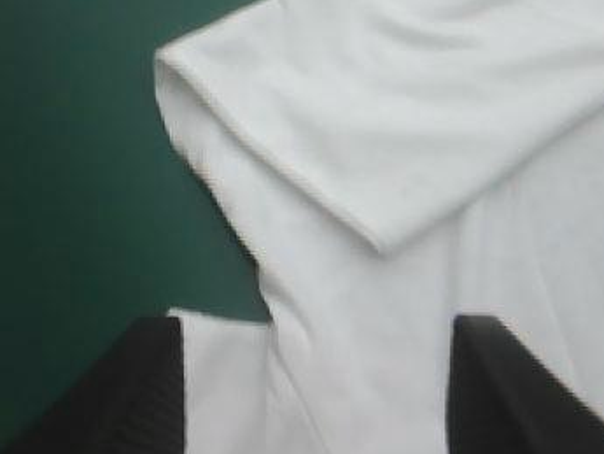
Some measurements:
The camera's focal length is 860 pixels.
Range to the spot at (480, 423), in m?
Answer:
Maybe 0.103 meters.
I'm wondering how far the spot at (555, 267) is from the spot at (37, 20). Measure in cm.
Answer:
Roughly 28.2 centimeters.
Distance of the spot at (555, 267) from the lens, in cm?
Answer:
Somewhere near 39.7 centimeters.
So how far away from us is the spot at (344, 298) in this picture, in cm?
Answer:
It's 39.5 centimeters away.
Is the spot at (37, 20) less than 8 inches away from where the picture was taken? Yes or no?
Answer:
no
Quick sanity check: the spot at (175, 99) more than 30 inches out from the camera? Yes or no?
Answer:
no
